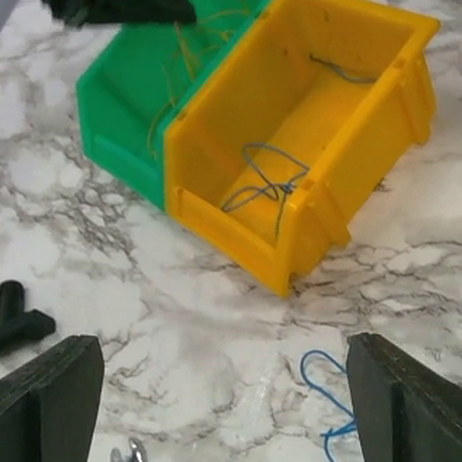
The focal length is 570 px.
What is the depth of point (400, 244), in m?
0.36
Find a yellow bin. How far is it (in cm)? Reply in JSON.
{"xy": [279, 147], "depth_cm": 43.0}
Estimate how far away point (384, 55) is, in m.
0.37
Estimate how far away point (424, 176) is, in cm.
37.7
